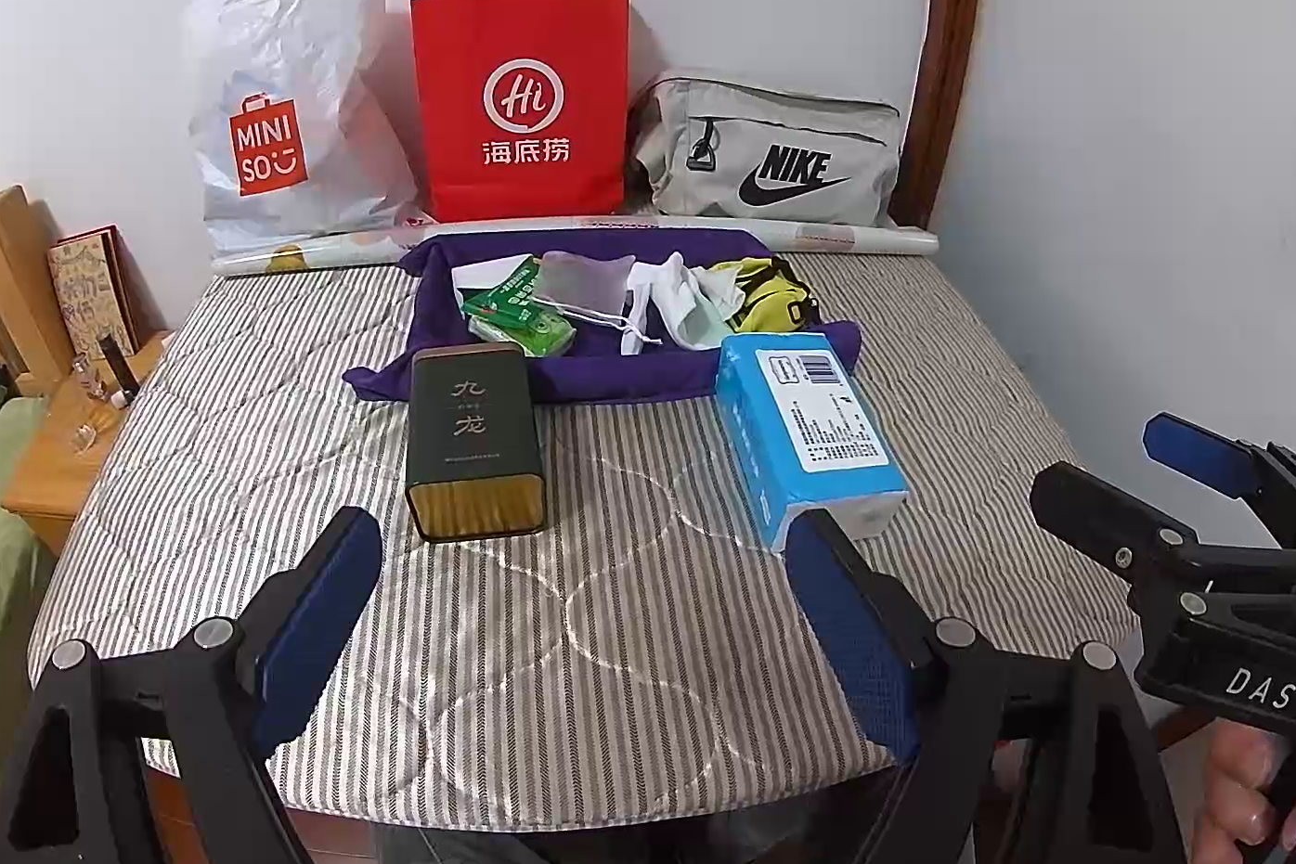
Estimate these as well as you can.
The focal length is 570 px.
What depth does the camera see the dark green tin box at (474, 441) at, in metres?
The camera is separated from the dark green tin box at (474, 441) by 0.33m.
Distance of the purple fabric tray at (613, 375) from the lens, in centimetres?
Measured from the camera, the purple fabric tray at (613, 375) is 43cm away.
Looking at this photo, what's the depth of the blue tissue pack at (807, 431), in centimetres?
Looking through the camera, the blue tissue pack at (807, 431) is about 34cm away.
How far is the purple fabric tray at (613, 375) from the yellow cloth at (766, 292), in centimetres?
Straight-line distance, the purple fabric tray at (613, 375) to the yellow cloth at (766, 292): 16cm.
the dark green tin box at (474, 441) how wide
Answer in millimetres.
Side to side, the width of the dark green tin box at (474, 441) is about 78mm.
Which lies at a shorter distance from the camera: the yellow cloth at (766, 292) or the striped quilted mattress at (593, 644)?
Between the striped quilted mattress at (593, 644) and the yellow cloth at (766, 292), the nearer to the camera turns out to be the striped quilted mattress.
